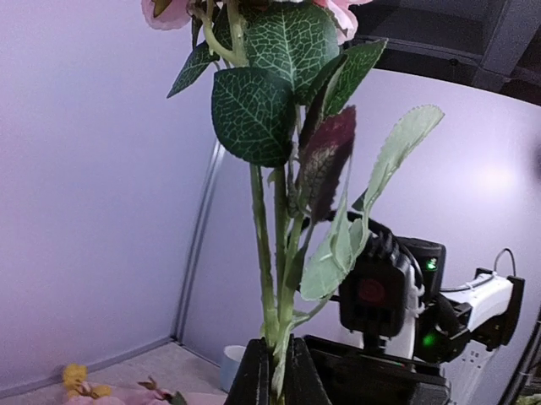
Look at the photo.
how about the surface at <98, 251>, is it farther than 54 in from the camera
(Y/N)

N

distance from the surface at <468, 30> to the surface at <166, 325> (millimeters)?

3264 mm

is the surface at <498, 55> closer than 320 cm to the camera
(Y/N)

Y

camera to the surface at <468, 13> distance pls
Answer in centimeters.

202.3 cm

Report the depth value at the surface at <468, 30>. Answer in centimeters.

208.9 cm

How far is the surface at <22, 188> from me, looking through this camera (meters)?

0.383 m

